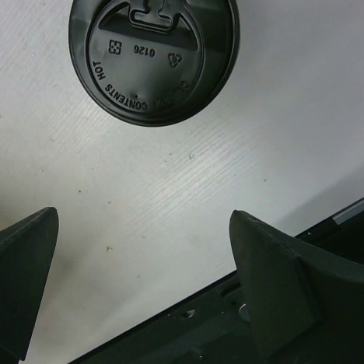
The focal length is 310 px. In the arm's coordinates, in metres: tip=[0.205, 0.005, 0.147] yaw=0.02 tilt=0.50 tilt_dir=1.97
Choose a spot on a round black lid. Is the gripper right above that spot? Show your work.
Round black lid: at (154, 53)
Spot straight below the gripper: (176, 134)
Gap right in the picture ≈ -0.001 m
Gap up in the picture ≈ 0.073 m
Picture right, in the arm's axes = (cos(yaw), sin(yaw)) = (cos(0.02), sin(0.02)) = (1.000, 0.020)
Picture up, in the arm's axes = (-sin(yaw), cos(yaw)) = (-0.020, 1.000)
Move = gap right × picture right + gap up × picture up = -0.001 × (1.000, 0.020) + 0.073 × (-0.020, 1.000) = (-0.002, 0.073) m
Target = tip + move = (0.205, 0.005) + (-0.002, 0.073) = (0.203, 0.078) m
Distance to move = √((-0.002)² + 0.073²) = 0.073 m
Lined up (within 0.02 m)? 0.073 ≥ 0.02, so no
